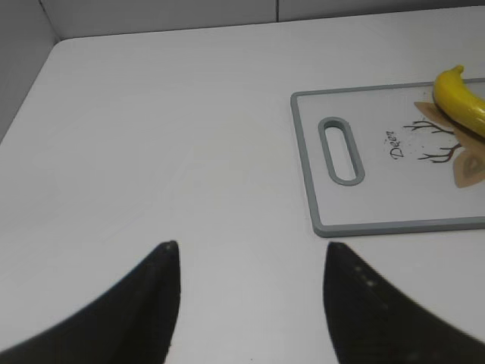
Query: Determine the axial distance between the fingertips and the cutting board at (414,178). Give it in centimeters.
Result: 28.5
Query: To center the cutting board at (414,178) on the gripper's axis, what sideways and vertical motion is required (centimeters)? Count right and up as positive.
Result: +18.4, -8.1
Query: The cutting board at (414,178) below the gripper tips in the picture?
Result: no
